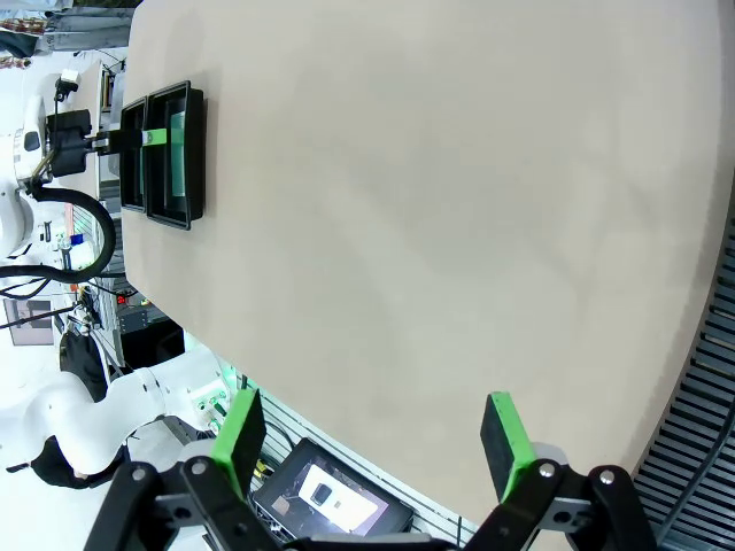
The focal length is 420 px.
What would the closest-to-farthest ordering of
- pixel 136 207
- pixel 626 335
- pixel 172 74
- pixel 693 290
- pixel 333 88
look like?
pixel 693 290, pixel 626 335, pixel 333 88, pixel 172 74, pixel 136 207

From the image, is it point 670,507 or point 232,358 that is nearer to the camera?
point 670,507

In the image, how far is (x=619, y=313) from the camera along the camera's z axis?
218 millimetres

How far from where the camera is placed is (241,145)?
426 millimetres

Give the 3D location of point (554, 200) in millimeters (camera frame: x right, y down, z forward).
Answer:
(116, -54, 233)

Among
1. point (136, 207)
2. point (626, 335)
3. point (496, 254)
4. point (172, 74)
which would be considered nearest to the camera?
point (626, 335)

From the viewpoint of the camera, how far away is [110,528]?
0.216 feet

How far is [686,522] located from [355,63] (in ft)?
1.395

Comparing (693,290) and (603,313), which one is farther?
(603,313)

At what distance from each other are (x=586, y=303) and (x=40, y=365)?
3.316 metres

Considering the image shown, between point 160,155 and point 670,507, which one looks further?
point 160,155

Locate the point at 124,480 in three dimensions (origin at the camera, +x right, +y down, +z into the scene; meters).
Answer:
(-0.060, 0.048, 0.082)

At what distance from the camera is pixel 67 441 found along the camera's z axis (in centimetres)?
55.3

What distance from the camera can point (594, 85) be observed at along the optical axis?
0.198 m

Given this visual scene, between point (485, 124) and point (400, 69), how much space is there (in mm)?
84

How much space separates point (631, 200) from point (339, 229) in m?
0.235

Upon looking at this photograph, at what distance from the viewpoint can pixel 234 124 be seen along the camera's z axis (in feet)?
1.404

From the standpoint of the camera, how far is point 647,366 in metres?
0.210

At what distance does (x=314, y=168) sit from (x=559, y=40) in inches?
9.26

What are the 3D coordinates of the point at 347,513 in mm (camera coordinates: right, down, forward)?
(-30, 357, 581)

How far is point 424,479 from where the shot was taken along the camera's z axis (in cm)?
35.1

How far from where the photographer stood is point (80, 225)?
66.54 inches

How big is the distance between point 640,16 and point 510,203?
15.4 centimetres
